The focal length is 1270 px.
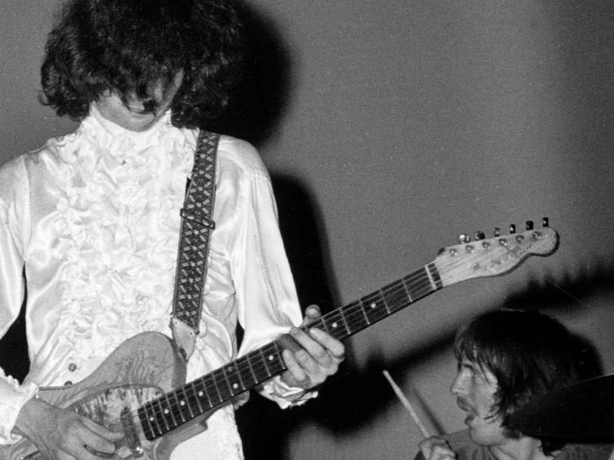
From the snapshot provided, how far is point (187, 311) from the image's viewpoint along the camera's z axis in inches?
96.0

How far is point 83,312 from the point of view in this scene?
2468 millimetres

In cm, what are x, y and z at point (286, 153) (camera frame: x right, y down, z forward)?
(-7, -25, 416)

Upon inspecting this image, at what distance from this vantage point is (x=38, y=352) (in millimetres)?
2482

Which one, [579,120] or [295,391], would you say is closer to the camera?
[295,391]

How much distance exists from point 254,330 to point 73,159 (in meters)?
0.53

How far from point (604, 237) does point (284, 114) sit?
1.11 metres

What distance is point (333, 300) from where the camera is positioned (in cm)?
411

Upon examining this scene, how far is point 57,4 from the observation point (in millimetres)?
3982

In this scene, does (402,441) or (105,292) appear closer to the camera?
(105,292)

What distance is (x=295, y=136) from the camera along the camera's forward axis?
4.17m

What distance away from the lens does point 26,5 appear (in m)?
3.98

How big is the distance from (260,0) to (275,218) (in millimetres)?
1710

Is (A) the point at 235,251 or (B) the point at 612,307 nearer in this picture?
(A) the point at 235,251

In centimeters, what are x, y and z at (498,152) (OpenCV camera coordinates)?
(62, -25, 411)

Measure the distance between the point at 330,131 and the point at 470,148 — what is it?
18.0 inches

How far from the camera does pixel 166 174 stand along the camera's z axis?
2.60 metres

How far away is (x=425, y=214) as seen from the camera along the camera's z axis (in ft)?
13.5

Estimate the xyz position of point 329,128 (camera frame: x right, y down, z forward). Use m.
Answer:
(0.07, -0.33, 4.16)

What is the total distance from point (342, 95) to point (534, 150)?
0.65 m

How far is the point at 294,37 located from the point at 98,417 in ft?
6.87
